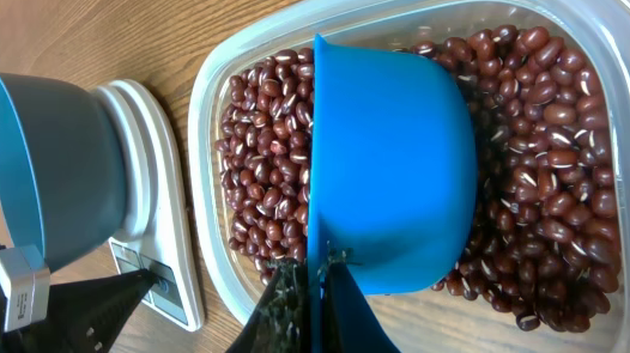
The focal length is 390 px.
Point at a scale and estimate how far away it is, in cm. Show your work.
Position in the image: (150, 244)
Endpoints: (125, 80), (162, 315)
Size in pixels = √((162 - 125)² + (315 - 80)²) = 238 px
True size ≈ 21.8 cm
Depth = focal length × true size / size in pixels = 390 × 21.8 / 238 = 35.7 cm
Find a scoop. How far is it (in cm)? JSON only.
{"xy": [394, 172], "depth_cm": 9.1}
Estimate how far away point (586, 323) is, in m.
0.10
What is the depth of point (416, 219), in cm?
9.2
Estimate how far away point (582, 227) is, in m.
0.10
